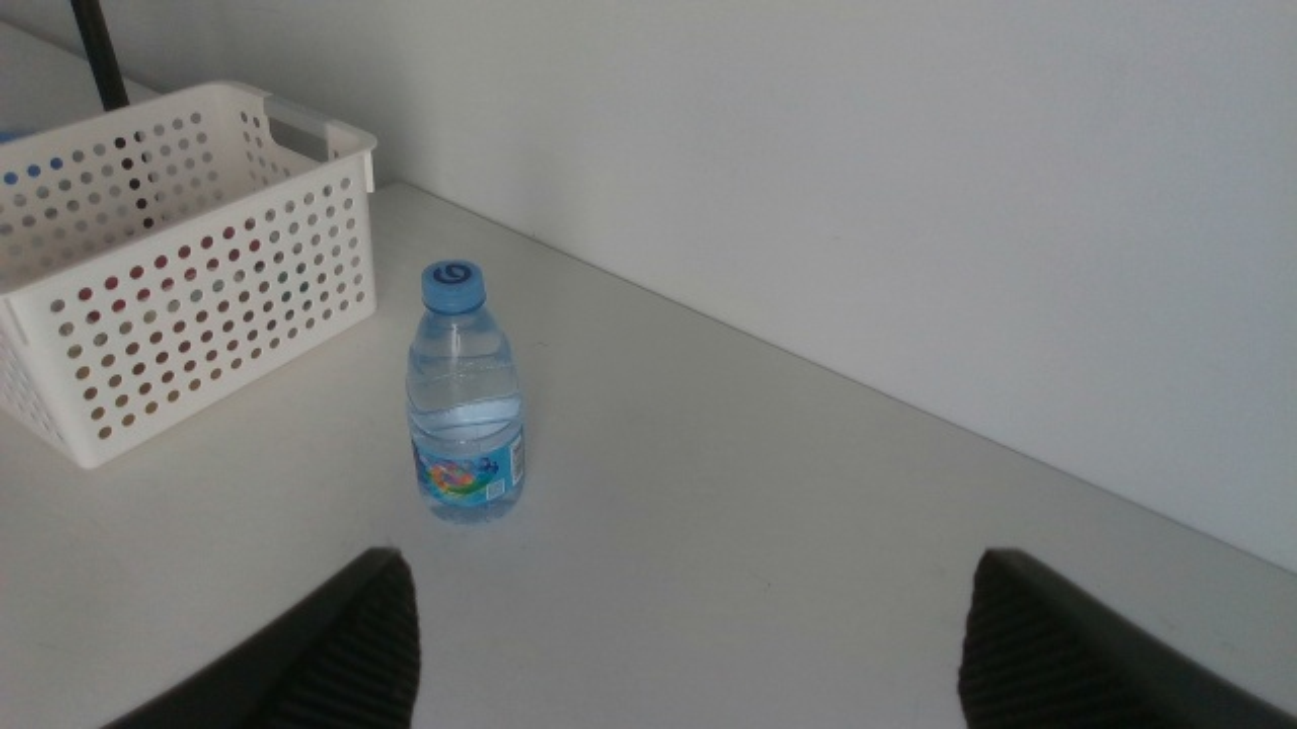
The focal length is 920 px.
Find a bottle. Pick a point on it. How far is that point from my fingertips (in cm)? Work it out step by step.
Where the fingertips would meet: at (699, 606), depth ~ 11.9 cm
Bottle: at (461, 375), depth ~ 49.6 cm
Ahead = object depth - fingertip depth = 49.6 - 11.9 = 37.7 cm
Right of the fingertips ~ -10.8 cm
Down from the fingertips ~ -2.5 cm
Distance = sqrt(ahead**2 + right**2 + down**2) = sqrt(37.7**2 + (-10.8)**2 + (-2.5)**2) = 39.3 cm
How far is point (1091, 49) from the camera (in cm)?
48.2
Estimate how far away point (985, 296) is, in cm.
59.1
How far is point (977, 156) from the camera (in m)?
0.547
